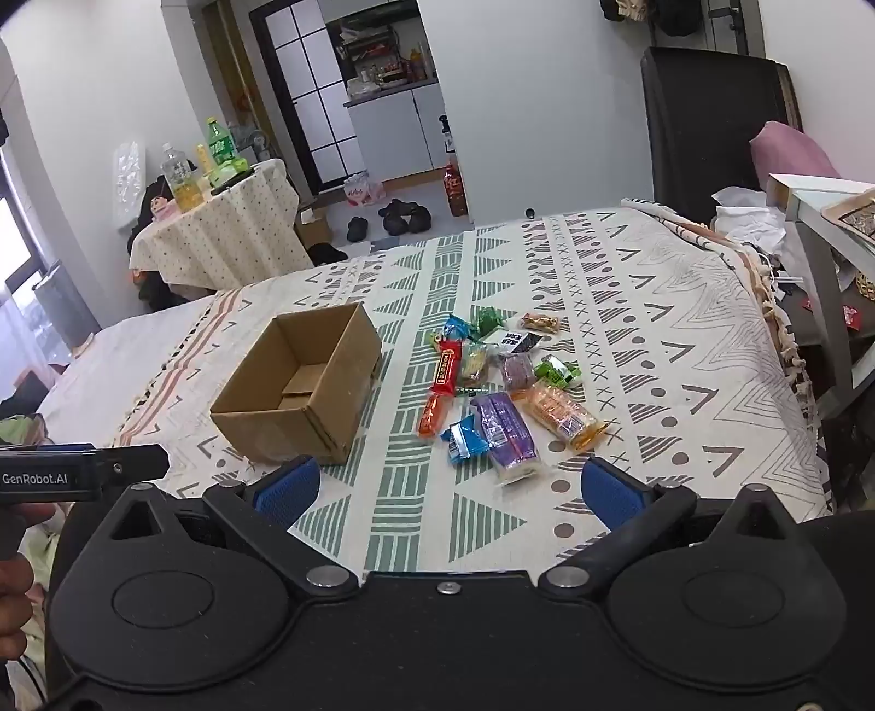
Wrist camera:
Which object has the greater depth, the black chair or the blue pack located at (465, 438)? Return JSON. Answer: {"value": "black chair"}
What's the camera depth reading for the purple pack located at (505, 432) in centimetres? A rough figure will do. Return JSON. Answer: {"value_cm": 40}
Check which of the red bar and the orange pack located at (563, 413) is farther from the camera. Return JSON. Answer: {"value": "red bar"}
What's the purple pack located at (505, 432)'s width in centimetres? A rough figure will do. Return JSON. Answer: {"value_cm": 4}
